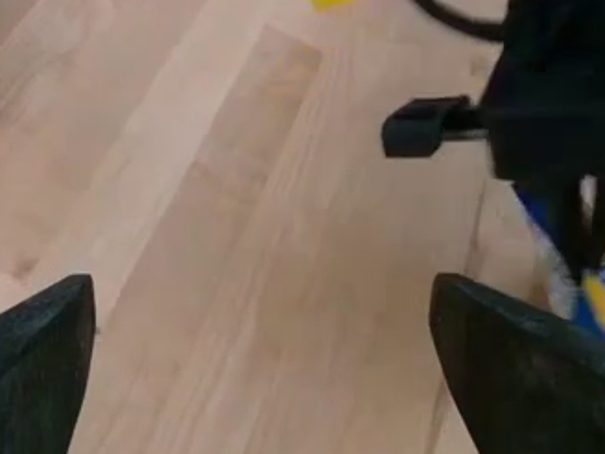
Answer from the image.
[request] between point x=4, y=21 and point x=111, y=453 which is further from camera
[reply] Point x=4, y=21 is more distant.
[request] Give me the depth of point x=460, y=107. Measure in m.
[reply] Around 0.318 m.
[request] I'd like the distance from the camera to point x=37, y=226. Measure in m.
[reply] It's 0.304 m away.
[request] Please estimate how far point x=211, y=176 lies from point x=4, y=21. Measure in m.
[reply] The distance is about 0.164 m.
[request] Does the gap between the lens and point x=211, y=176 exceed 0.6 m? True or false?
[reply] False
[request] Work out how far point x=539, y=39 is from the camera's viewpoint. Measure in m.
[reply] Point x=539, y=39 sits about 0.248 m away.
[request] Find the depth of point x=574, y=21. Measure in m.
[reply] 0.246 m from the camera.
